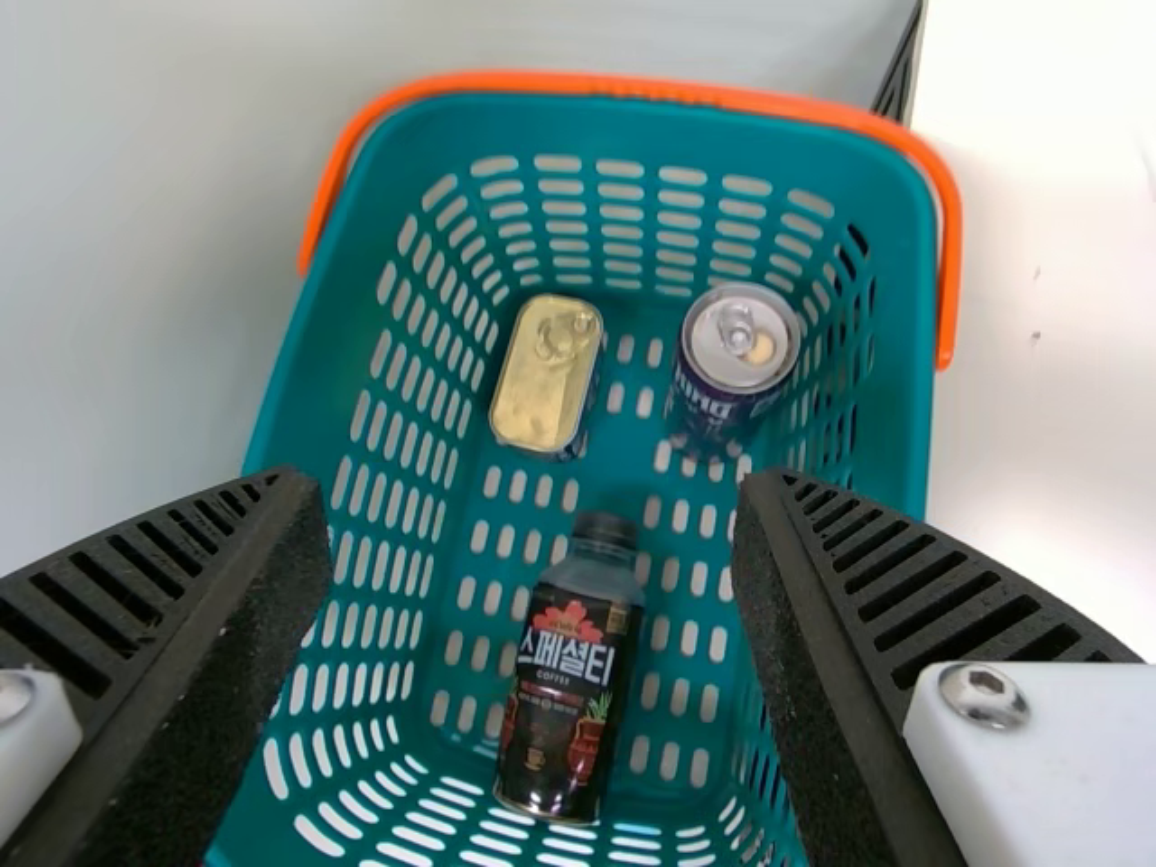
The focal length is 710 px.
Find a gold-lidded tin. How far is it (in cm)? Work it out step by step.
Position in the image: (548, 383)
Endpoints: (529, 451), (569, 299)
Size in pixels = √((569 − 529)² + (451 − 299)²) = 157 px
Physical size ≈ 10.2 cm
Depth = focal length × physical size ÷ size in pixels = 710 × 10.2 ÷ 157 = 46.1 cm
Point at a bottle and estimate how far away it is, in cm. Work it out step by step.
Position in the image: (584, 615)
Endpoints: (542, 817), (606, 514)
Size in pixels = √((606 − 542)² + (817 − 514)²) = 310 px
Physical size ≈ 16.2 cm
Depth = focal length × physical size ÷ size in pixels = 710 × 16.2 ÷ 310 = 37.1 cm
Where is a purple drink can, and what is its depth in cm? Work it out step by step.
Position in the image: (741, 335)
Endpoints: (676, 359), (782, 381)
Size in pixels = √((782 − 676)² + (381 − 359)²) = 108 px
Physical size ≈ 5.0 cm
Depth = focal length × physical size ÷ size in pixels = 710 × 5.0 ÷ 108 = 32.9 cm
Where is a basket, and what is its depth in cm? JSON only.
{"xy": [499, 188], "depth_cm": 40.6}
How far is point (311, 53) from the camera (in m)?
0.425
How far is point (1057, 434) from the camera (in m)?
0.319
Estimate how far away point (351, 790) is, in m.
0.345
